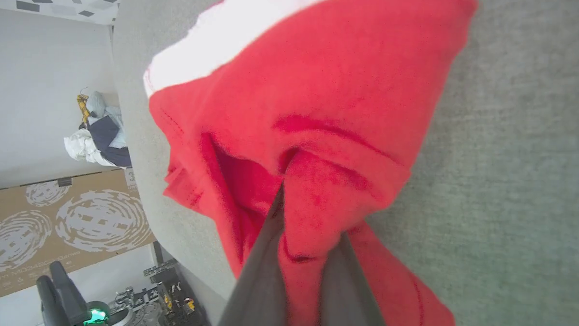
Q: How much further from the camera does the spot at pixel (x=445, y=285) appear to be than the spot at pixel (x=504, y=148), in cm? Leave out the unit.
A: 2.3
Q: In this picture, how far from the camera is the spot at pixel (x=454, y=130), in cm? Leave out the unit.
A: 8.2
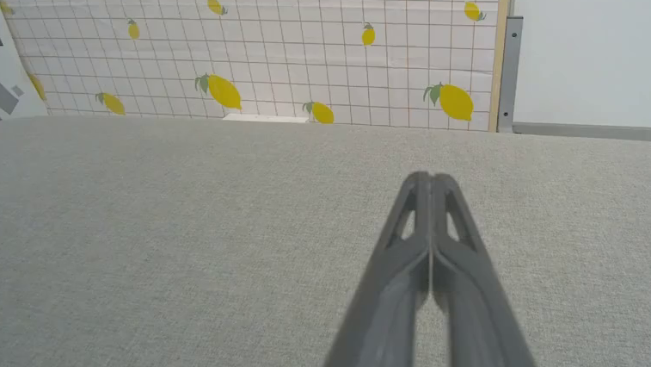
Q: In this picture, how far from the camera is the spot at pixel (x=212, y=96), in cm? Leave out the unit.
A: 116.7
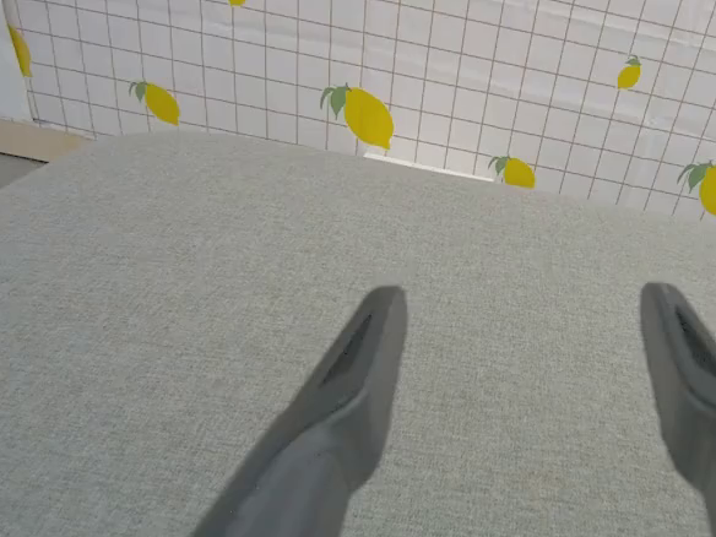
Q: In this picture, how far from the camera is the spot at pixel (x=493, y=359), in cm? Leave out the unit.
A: 27.9
